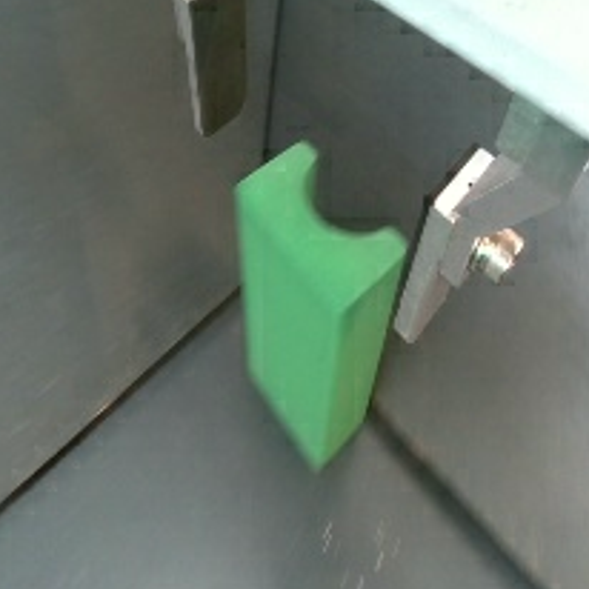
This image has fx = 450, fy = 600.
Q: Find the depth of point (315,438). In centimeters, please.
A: 21.1
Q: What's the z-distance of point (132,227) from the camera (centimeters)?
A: 23.1
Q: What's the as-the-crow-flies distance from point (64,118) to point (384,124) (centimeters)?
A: 16.2
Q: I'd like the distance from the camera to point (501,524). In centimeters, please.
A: 20.2
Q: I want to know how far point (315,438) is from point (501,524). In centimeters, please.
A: 8.7
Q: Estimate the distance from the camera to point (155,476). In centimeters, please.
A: 22.0
